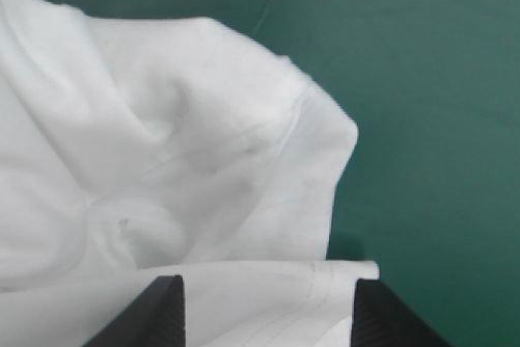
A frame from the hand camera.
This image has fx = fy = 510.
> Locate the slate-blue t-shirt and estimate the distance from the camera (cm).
Not visible.
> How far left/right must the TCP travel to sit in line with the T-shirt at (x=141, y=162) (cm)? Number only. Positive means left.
3.6
